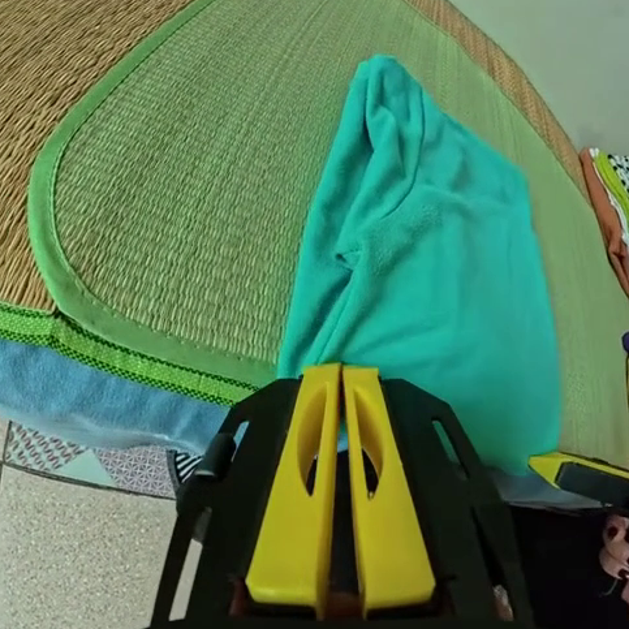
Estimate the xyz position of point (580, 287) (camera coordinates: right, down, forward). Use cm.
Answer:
(54.3, -7.8, 63.6)

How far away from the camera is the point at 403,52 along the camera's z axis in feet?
1.644

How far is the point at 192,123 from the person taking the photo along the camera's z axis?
0.252 meters

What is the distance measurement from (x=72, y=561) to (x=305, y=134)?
33.37 inches

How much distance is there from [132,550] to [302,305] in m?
0.734

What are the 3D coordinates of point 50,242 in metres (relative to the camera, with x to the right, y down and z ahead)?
(-0.144, -0.045, 0.172)

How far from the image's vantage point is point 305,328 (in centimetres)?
21.7

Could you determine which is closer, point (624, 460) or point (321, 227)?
point (321, 227)

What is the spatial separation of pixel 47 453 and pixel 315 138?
742mm

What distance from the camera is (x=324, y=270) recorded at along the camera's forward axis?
237mm

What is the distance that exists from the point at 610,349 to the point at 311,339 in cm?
82.2

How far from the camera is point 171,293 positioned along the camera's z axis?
0.204 meters

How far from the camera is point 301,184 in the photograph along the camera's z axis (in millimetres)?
289

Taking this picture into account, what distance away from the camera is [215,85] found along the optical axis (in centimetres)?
27.7

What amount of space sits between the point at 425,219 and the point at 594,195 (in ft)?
3.473

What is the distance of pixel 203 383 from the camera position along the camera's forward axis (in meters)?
0.199

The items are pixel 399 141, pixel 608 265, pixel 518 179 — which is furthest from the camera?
pixel 608 265

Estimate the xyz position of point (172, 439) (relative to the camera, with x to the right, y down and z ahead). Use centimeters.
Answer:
(-9.7, 8.1, 22.6)

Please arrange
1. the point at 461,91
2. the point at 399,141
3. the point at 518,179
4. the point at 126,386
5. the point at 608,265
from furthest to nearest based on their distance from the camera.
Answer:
the point at 608,265
the point at 461,91
the point at 518,179
the point at 399,141
the point at 126,386

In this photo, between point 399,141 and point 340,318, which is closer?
point 340,318

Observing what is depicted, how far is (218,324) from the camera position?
8.37 inches

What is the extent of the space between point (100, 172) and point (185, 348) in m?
0.125

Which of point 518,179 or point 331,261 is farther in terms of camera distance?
point 518,179
